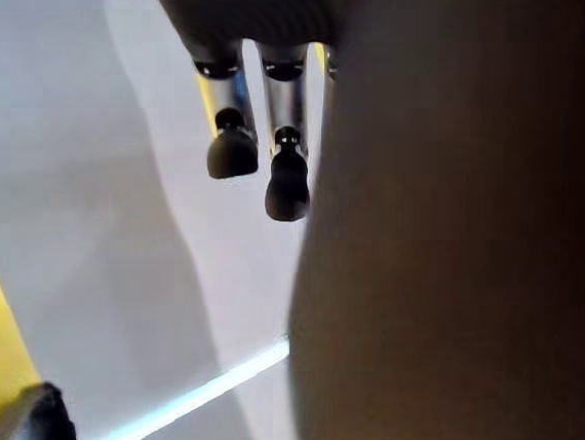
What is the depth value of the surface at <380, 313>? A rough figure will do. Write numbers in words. seven centimetres
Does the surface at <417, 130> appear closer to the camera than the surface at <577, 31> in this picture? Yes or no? no
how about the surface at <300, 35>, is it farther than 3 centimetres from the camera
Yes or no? yes
